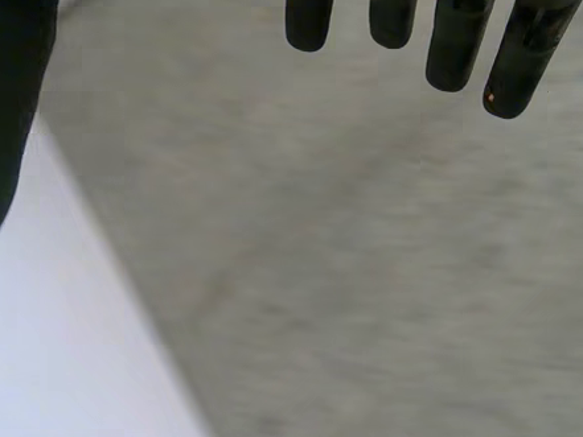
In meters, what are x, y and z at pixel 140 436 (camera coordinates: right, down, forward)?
(-0.143, 0.208, 0.487)

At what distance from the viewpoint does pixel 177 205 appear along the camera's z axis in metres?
0.73

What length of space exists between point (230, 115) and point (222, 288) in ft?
0.83

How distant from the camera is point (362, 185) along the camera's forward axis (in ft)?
2.19

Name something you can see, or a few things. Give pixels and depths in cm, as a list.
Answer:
- grey wall (466,318): 58.3 cm

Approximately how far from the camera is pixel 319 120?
0.71 meters

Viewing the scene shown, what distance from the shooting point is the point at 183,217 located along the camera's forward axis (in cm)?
72.5

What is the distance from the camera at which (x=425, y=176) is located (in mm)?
649

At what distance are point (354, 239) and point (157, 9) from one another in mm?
521

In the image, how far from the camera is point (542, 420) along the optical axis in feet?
1.74

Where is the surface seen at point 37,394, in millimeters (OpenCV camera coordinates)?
(-196, 136, 395)

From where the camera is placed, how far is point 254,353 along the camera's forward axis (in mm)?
637

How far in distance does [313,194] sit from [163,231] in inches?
8.59

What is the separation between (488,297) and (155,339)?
415 mm

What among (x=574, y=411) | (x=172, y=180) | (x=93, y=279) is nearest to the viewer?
(x=574, y=411)

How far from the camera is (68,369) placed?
1.487 ft

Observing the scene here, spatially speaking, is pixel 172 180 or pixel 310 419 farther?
pixel 172 180

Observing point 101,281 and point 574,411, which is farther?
point 101,281
